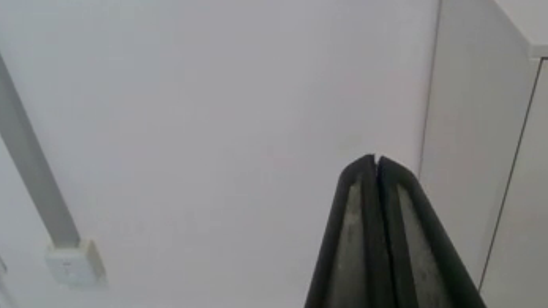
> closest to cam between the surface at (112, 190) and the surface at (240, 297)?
surface at (112, 190)
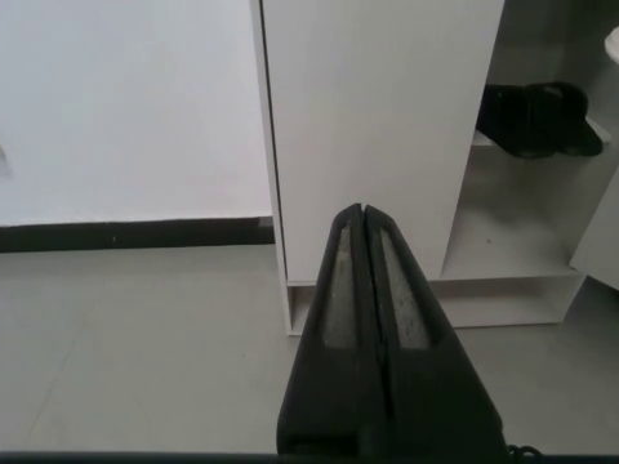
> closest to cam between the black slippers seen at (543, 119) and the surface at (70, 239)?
black slippers seen at (543, 119)
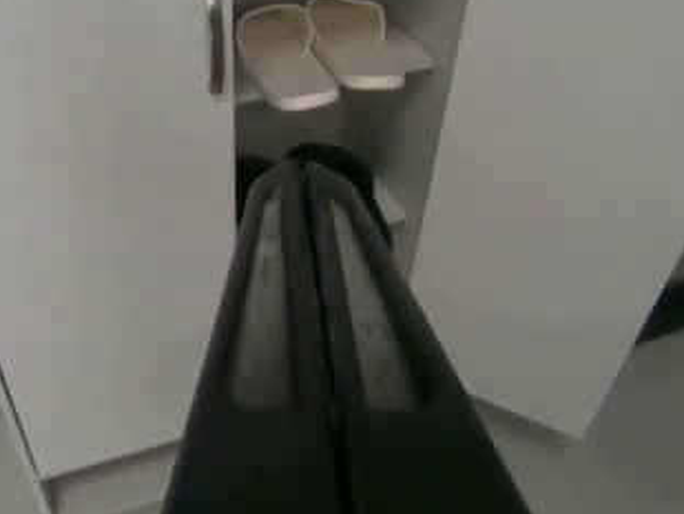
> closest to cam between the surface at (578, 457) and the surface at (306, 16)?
surface at (306, 16)
